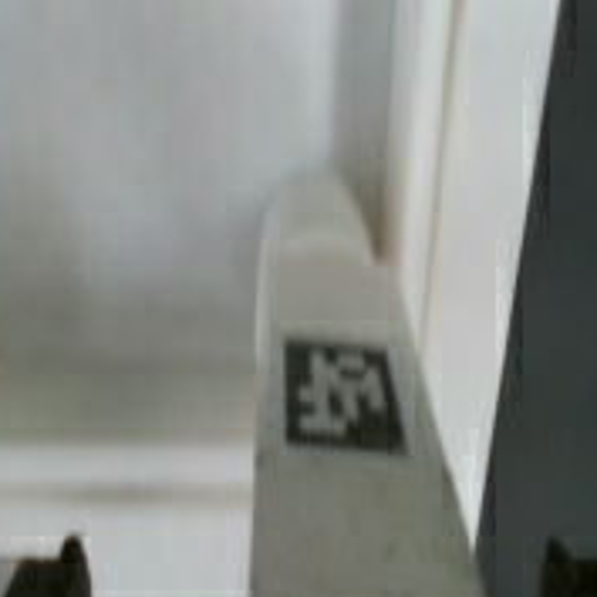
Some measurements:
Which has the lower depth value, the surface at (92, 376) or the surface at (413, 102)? It's the surface at (413, 102).
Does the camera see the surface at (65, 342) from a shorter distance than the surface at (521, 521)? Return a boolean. True
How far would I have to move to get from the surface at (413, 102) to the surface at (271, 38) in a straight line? Somewhere around 4.0 cm.
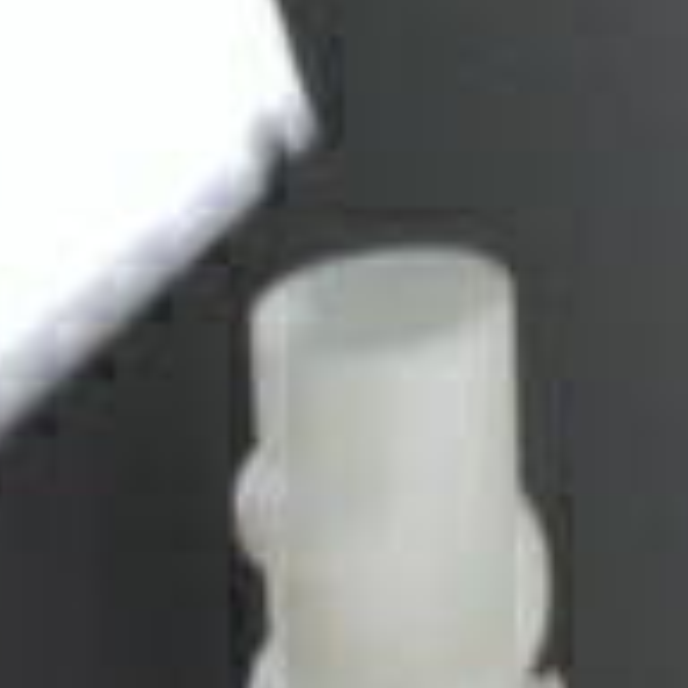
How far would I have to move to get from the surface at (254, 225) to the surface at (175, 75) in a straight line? Somewhere around 1.6 cm.
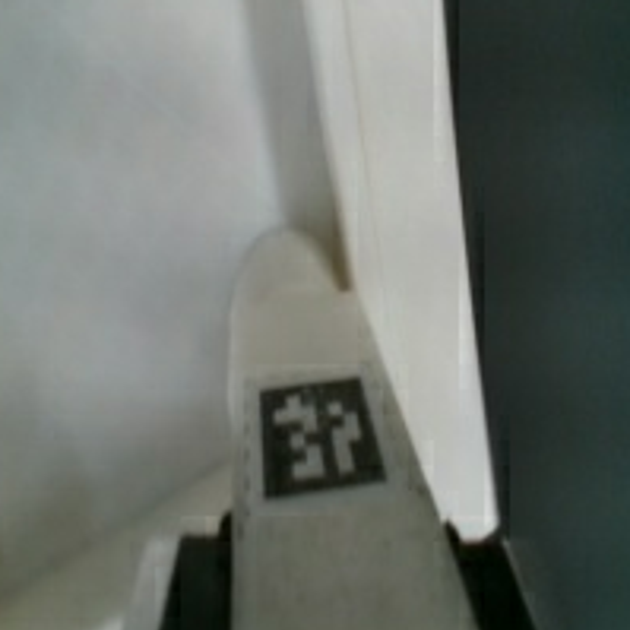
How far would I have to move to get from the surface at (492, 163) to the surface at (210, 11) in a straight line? Somewhere around 8.4 cm.
